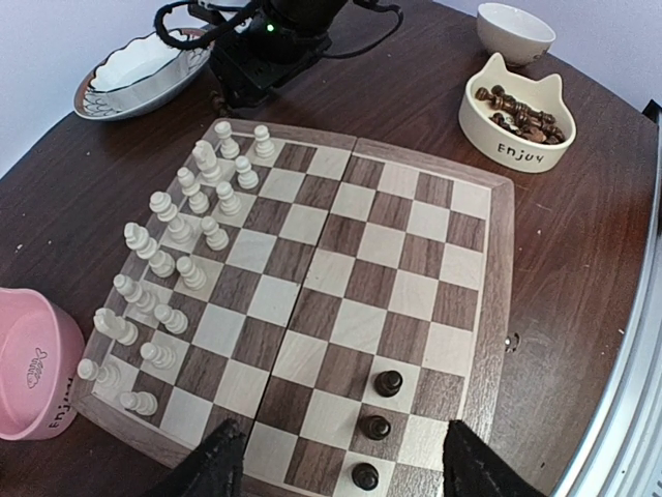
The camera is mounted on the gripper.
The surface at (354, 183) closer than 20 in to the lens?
Yes.
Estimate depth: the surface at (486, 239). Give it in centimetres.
About 24.6 cm.
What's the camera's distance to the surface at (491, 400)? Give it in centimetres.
About 19.5 cm.
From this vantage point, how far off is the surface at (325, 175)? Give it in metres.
About 0.272 m.
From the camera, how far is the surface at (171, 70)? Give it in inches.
About 12.8 in.
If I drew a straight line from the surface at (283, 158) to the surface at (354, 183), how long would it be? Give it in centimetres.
About 6.5 cm.
